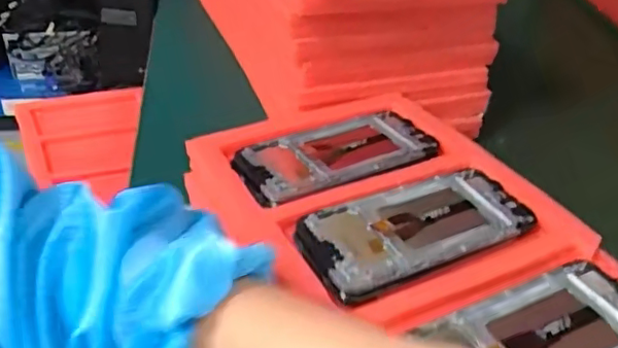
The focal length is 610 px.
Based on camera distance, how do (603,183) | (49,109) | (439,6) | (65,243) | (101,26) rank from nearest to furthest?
(65,243) → (439,6) → (603,183) → (49,109) → (101,26)

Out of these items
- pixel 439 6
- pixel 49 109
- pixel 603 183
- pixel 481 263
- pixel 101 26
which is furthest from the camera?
pixel 101 26

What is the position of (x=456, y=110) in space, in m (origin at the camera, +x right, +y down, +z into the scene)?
(0.154, -0.066, 0.636)

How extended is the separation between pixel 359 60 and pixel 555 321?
1.016 feet

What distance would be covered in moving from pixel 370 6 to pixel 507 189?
201 mm

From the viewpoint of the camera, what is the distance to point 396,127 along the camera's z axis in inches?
20.94

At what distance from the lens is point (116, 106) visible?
102.1 cm

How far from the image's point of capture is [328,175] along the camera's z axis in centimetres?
46.1

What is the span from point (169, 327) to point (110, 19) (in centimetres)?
175.2

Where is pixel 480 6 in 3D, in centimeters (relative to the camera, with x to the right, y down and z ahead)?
(16.0, -15.6, 57.1)

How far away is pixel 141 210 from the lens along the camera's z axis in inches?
11.27

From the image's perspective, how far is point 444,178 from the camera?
1.504 feet

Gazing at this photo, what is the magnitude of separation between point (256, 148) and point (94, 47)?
1616 mm

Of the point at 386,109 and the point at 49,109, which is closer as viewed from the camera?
the point at 386,109

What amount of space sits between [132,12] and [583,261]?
165.0 cm

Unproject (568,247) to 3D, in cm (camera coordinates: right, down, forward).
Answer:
(17.2, 4.9, 40.7)

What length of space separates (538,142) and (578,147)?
52 mm

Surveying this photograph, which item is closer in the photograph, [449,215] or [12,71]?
[449,215]

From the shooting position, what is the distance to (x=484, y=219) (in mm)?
427

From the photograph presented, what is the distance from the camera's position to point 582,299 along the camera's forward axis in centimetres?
37.0

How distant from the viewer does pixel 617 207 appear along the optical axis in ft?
2.59

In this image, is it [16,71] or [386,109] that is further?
[16,71]

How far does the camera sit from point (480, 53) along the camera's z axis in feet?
1.99
